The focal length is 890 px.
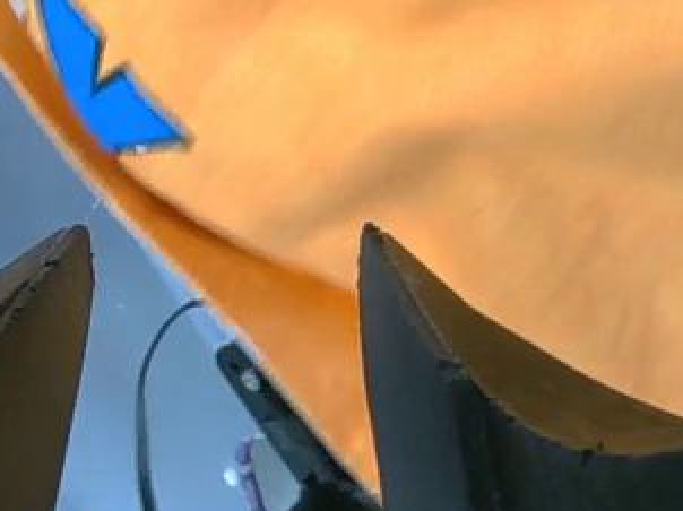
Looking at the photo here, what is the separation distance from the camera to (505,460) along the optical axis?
0.068m

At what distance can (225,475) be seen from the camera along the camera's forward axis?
0.495 m

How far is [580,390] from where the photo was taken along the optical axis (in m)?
0.088

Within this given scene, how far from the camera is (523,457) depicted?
2.53 inches

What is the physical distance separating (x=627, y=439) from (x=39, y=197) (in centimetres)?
44.4

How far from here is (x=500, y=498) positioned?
0.069 meters

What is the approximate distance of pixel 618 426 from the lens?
0.244 feet

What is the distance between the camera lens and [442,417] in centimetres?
8.8

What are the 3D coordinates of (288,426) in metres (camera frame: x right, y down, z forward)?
(-0.025, 0.078, 0.422)

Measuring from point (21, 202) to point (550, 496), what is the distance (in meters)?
0.475

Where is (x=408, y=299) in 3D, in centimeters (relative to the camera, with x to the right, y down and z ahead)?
(0.8, 0.5, 11.2)

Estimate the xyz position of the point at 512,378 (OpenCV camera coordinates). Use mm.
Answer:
(16, 11, 89)

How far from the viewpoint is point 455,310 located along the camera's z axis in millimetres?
110

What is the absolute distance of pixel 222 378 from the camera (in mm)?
443

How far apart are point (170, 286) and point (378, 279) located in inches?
12.26

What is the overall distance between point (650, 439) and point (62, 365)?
3.46 inches
